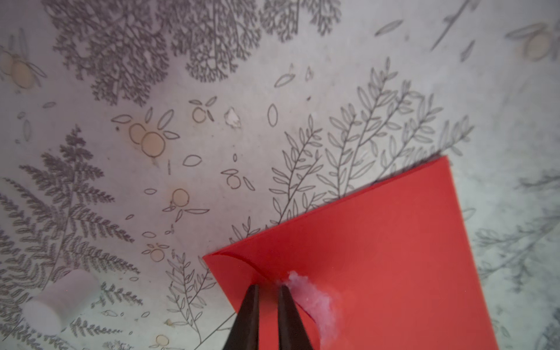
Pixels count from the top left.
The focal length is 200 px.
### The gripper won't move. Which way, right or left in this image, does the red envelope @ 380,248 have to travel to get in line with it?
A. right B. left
B.

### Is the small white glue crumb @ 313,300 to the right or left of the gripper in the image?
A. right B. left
A.

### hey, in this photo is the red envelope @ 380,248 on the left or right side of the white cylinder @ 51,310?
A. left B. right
B.

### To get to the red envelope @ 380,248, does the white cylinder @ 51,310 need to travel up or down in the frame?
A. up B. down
A.

